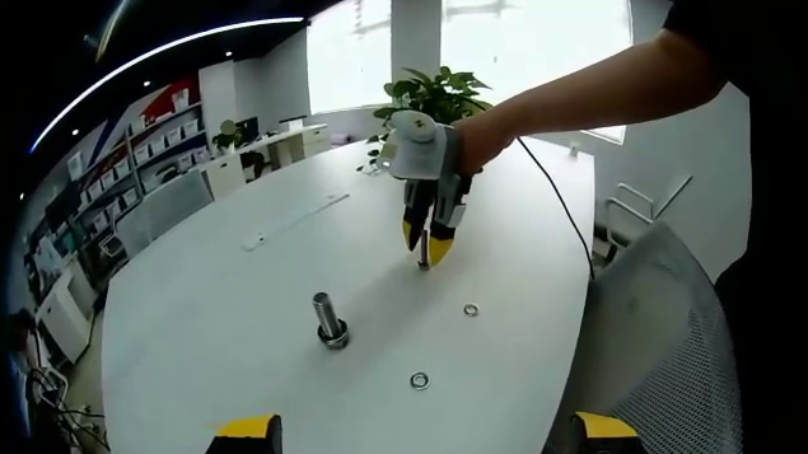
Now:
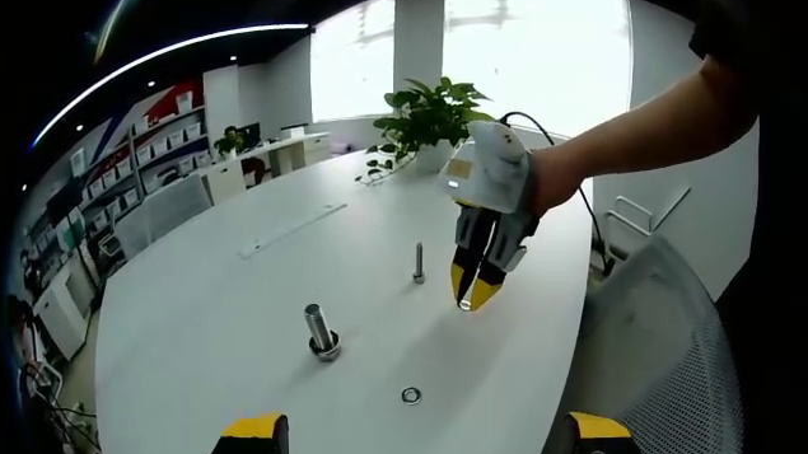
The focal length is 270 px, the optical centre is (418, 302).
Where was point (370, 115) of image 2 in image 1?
[370, 105]
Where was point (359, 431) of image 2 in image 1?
[369, 417]
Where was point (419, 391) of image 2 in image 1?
[427, 376]
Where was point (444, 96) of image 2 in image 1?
[444, 85]
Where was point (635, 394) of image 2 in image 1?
[640, 378]
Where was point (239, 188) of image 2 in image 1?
[239, 183]
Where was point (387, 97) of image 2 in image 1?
[386, 87]
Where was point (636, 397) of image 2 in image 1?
[641, 380]
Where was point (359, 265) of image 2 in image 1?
[364, 253]
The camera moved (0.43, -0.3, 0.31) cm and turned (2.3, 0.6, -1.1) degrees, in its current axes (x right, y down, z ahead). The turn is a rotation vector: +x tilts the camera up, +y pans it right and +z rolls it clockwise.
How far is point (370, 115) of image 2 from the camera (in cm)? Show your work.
Match in image 1: (370, 105)
Lens distortion: too large to triangulate
Depth ≈ 265.7 cm
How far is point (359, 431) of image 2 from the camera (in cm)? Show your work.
Match in image 1: (369, 417)
Lens distortion: too large to triangulate
Depth ≈ 21.9 cm
